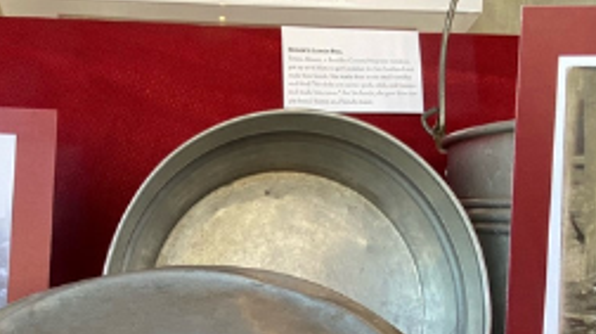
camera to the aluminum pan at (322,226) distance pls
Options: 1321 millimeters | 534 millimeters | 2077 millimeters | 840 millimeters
534 millimeters
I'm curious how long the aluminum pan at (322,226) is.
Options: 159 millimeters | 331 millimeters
159 millimeters
